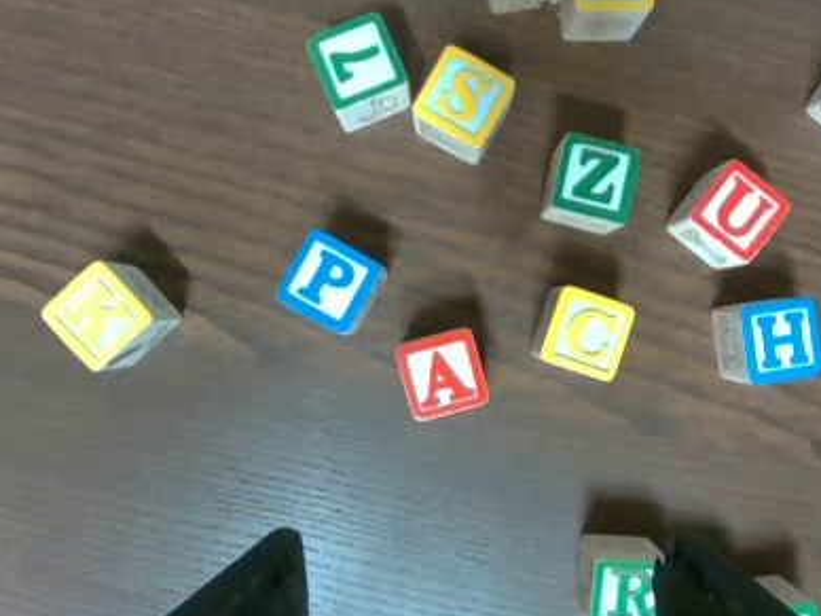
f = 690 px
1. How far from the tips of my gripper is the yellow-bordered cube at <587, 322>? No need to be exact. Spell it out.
seventeen centimetres
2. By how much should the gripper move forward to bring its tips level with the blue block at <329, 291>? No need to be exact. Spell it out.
sixteen centimetres
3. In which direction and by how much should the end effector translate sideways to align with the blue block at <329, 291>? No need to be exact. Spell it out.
left: five centimetres
